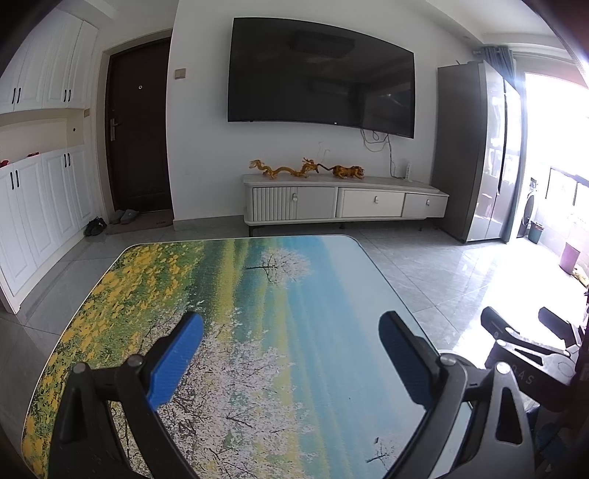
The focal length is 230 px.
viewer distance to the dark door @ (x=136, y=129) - 1.68 meters
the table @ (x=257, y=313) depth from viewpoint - 0.31 meters
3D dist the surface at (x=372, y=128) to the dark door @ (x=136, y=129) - 2.28 meters
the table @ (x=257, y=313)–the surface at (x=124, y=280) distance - 0.29 meters
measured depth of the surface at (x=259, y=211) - 1.46 meters
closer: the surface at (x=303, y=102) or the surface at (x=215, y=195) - The surface at (x=303, y=102)
